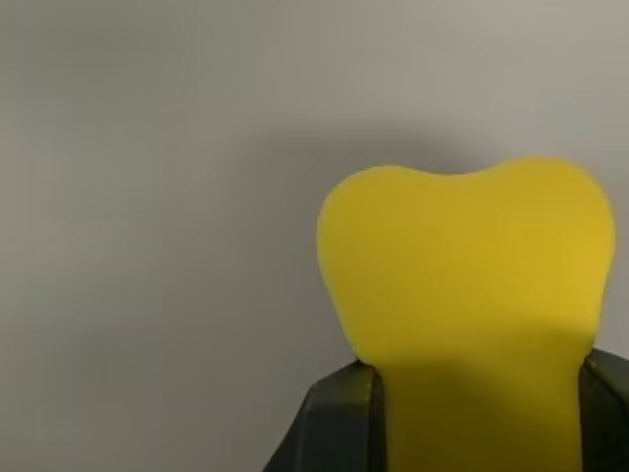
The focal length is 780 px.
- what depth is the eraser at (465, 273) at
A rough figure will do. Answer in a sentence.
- The depth at the eraser at (465, 273) is 4 inches.
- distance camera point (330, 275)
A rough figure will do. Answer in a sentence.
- Looking through the camera, point (330, 275) is about 4 inches away.
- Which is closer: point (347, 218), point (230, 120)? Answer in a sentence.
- Weighing point (347, 218) against point (230, 120) for camera distance, the nearer is point (347, 218).
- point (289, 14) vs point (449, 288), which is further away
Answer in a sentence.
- Of point (289, 14) and point (449, 288), the one sitting further away is point (289, 14).
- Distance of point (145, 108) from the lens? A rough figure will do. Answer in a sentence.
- As far as I can tell, point (145, 108) is 5 inches from the camera.
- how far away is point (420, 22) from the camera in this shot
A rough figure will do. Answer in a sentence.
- Looking through the camera, point (420, 22) is about 5 inches away.
